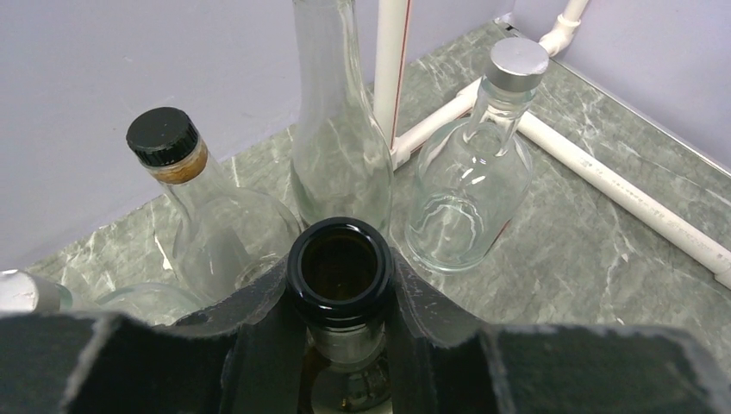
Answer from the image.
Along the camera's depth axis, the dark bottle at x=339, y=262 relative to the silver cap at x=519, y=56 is closer.
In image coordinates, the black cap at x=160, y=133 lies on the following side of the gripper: left.
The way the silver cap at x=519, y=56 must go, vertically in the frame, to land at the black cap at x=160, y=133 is down.
